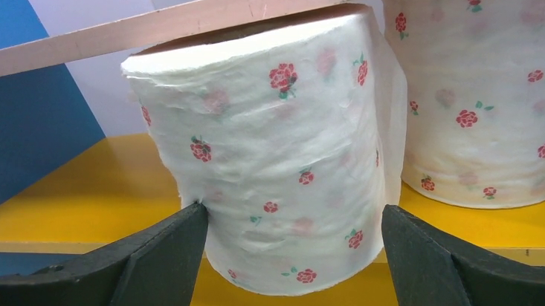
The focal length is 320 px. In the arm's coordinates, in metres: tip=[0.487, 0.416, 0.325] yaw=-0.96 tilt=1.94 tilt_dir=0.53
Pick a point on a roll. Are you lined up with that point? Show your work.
Roll: pixel (273, 100)
Spot straight below the gripper: (310, 271)
Error right in the picture ≈ 0.006 m (as if seen from straight overhead; perspective puts the point's pixel left of the landing spot)
Error up in the picture ≈ -0.020 m (as if seen from straight overhead; perspective puts the point's pixel above the landing spot)
Picture right, in the arm's axes = (cos(yaw), sin(yaw)) = (cos(-0.96), sin(-0.96)) = (0.574, -0.819)
Picture up, in the arm's axes = (-sin(yaw), cos(yaw)) = (0.819, 0.574)
Move = error right × picture right + error up × picture up = 0.006 × (0.574, -0.819) + (-0.020) × (0.819, 0.574) = (-0.013, -0.016) m
Target = tip + move = (0.487, 0.416) + (-0.013, -0.016) = (0.474, 0.400) m
Length of the move = √((-0.013)² + (-0.016)²) = 0.021 m
Lined up (within 0.02 m)? 0.021 ≥ 0.02, so no
